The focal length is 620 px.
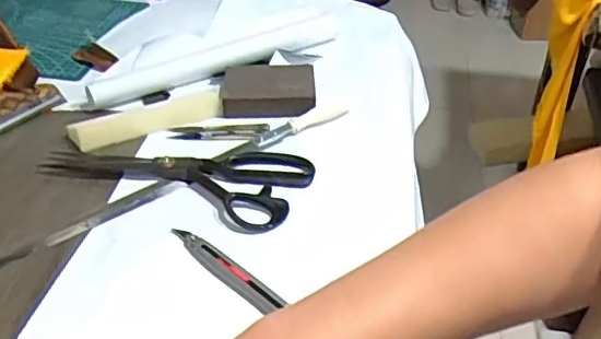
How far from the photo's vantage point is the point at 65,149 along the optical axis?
2.008 feet

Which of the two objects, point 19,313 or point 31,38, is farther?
point 31,38

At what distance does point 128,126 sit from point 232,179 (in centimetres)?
13.8

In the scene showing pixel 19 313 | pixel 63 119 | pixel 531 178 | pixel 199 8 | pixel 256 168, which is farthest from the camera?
pixel 199 8

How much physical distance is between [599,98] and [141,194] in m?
1.179

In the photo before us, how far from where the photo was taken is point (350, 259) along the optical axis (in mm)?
626

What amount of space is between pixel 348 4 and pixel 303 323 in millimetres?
631

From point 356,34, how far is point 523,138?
923 mm

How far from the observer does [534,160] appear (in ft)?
3.332

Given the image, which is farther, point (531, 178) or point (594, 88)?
point (594, 88)

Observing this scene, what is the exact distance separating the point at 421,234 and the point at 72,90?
0.486m

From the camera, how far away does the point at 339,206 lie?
0.630 meters

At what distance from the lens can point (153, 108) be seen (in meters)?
0.646

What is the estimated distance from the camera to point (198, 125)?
0.644 meters

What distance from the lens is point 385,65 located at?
2.485 ft

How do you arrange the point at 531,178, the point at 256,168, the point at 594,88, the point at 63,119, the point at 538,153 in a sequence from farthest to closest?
the point at 594,88, the point at 538,153, the point at 63,119, the point at 256,168, the point at 531,178

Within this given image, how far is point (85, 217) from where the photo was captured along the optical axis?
0.539 m

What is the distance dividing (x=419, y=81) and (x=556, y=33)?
10.79 inches

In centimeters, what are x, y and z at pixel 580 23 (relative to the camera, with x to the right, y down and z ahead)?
(39.4, -20.5, 87.0)

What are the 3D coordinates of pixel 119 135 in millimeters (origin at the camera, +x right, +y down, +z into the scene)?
(-184, -35, 631)

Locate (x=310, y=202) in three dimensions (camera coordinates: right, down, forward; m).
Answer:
(0.011, 0.034, 0.628)

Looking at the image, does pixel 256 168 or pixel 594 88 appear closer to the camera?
pixel 256 168

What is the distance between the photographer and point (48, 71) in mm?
733
